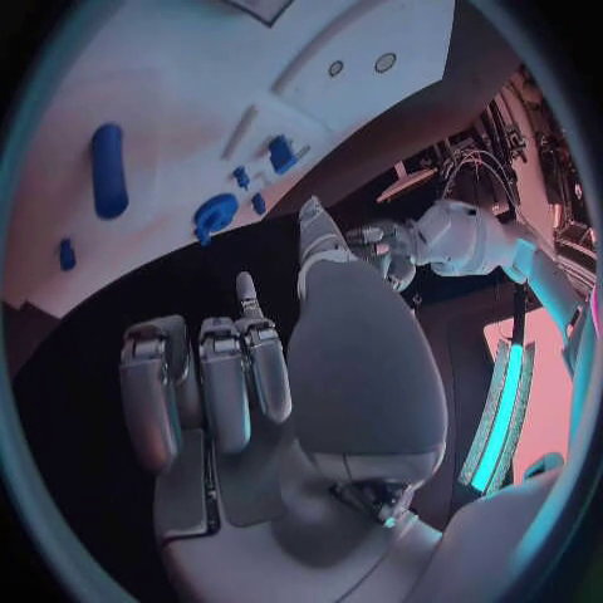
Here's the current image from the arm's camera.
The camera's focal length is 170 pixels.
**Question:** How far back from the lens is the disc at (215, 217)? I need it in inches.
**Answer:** about 7.4 inches

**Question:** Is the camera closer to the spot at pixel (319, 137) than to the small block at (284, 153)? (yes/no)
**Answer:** no

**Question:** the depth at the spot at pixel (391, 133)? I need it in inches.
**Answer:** about 8.5 inches

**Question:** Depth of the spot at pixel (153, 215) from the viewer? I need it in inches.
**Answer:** about 4.8 inches

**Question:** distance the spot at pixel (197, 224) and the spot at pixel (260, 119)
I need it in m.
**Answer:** about 0.130 metres

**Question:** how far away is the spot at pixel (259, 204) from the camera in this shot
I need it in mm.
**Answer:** about 233 millimetres

